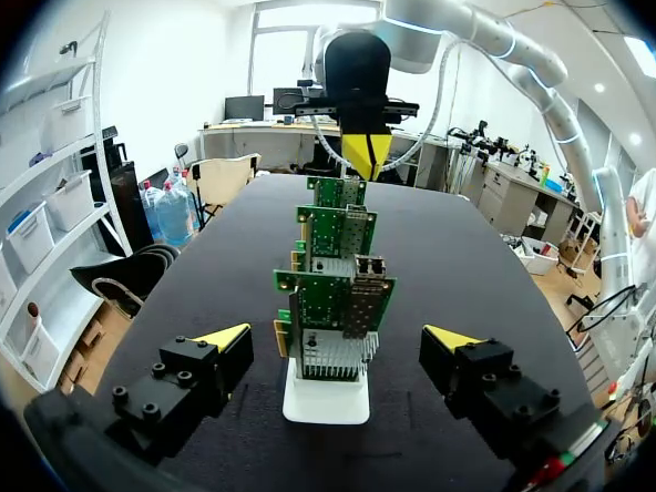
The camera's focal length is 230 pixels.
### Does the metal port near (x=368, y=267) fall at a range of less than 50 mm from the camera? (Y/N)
N

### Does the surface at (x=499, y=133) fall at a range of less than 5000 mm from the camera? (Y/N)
Y

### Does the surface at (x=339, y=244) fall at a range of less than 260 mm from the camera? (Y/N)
Y

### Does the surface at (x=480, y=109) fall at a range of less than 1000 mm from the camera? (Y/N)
N

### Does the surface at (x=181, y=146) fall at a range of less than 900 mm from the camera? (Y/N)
N

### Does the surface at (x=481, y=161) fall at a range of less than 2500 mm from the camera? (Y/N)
Y

